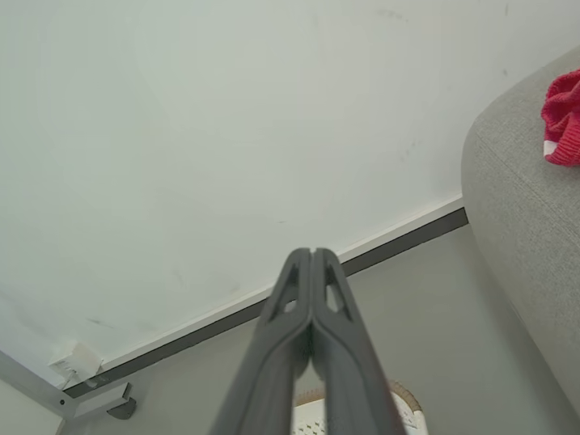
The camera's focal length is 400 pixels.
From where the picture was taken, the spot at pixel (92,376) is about 1.039 m away.
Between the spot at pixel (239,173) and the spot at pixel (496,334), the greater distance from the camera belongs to the spot at pixel (239,173).
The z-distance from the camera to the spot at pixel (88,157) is 0.760 m.
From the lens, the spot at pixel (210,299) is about 0.936 m away.
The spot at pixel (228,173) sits 0.762 m from the camera.
